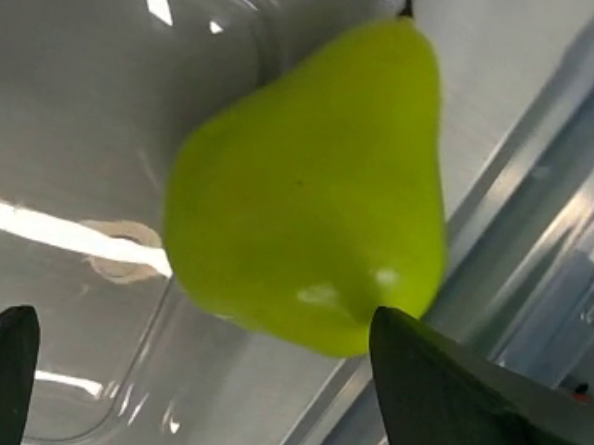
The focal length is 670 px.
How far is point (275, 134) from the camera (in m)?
0.153
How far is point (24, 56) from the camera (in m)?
0.184
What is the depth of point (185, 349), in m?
0.247
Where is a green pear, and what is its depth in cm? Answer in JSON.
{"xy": [313, 188], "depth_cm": 14.6}
